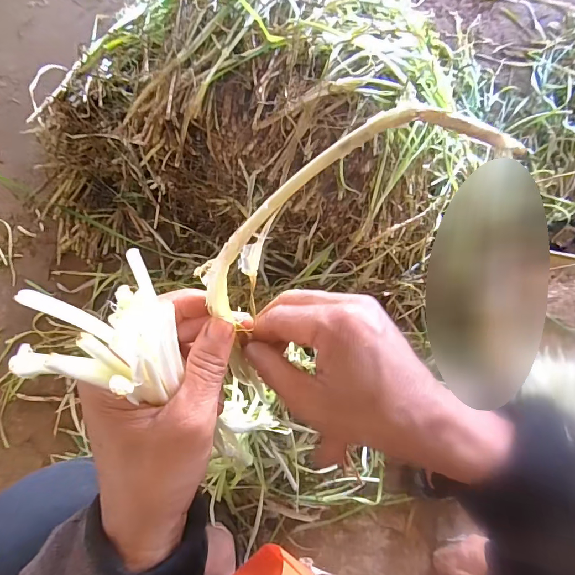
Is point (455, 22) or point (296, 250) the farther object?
point (455, 22)

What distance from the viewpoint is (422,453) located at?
0.194 metres

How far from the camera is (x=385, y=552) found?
0.647m

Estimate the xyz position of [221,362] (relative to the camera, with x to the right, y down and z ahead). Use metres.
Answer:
(-0.034, 0.038, 0.203)

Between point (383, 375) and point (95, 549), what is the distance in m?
0.160

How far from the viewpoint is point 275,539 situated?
0.636m

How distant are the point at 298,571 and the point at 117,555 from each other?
1.025 feet

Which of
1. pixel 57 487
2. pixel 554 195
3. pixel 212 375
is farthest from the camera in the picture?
pixel 554 195

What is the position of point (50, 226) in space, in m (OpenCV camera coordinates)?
(-0.495, -0.128, 0.830)

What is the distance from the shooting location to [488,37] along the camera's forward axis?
1.035 metres

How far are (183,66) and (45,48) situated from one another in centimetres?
74.9

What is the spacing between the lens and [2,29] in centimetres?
101.8

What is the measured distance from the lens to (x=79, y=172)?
709 millimetres

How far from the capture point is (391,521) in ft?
2.169

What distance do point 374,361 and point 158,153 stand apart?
1.765ft

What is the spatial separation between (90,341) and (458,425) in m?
0.171

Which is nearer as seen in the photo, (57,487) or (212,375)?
(212,375)

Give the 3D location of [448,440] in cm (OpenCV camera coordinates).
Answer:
(7.8, 7.5, 19.4)

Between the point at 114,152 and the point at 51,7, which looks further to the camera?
the point at 51,7

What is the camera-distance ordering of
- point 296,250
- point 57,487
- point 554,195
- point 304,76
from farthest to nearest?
point 554,195 > point 296,250 > point 304,76 > point 57,487

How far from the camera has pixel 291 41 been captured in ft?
1.710

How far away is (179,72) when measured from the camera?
52.0 centimetres

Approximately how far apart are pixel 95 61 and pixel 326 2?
395 mm
